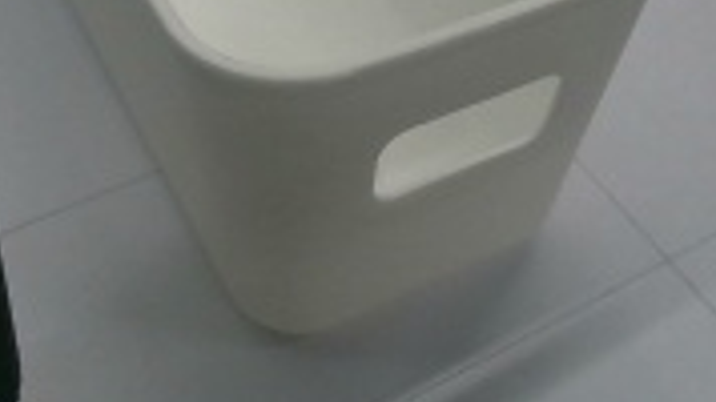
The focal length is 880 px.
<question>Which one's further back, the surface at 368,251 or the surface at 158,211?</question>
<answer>the surface at 158,211</answer>
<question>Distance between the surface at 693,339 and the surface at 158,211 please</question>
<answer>143 millimetres</answer>
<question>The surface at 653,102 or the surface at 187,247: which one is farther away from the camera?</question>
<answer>the surface at 653,102</answer>
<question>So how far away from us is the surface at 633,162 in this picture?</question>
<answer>251 millimetres</answer>
